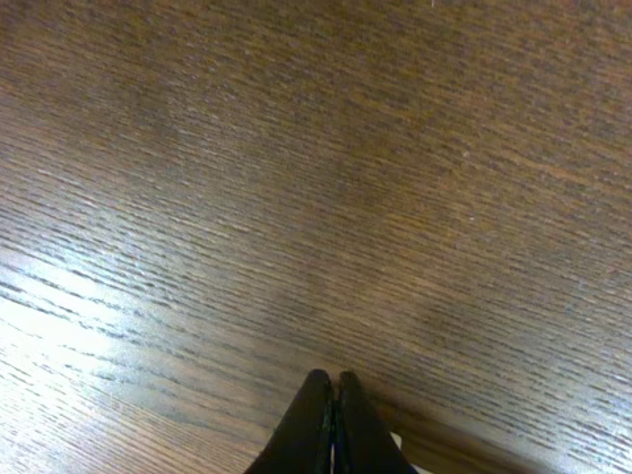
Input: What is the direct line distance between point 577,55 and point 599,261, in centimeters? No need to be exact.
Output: My estimate is 5 centimeters.
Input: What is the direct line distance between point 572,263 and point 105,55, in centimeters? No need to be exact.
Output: My estimate is 13 centimeters.
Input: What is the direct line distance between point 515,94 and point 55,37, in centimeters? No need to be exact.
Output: My estimate is 13 centimeters.
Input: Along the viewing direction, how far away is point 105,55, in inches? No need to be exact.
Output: 5 inches from the camera.
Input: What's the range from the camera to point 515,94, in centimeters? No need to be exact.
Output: Looks like 10 centimeters.
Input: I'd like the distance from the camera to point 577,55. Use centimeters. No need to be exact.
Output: Close to 9 centimeters.
